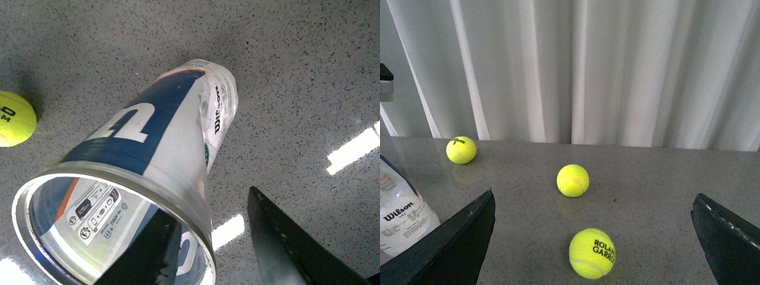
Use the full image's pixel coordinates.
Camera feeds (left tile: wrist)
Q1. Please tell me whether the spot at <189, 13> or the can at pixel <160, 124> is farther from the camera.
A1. The spot at <189, 13>.

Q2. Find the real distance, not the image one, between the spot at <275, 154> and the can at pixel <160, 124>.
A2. 21.5 centimeters.

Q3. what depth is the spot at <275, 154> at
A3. 27.9 centimeters.

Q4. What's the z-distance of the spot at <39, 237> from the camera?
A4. 9.8 centimeters.

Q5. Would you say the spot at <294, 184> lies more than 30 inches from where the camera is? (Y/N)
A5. N.

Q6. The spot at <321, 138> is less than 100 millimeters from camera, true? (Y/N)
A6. N.

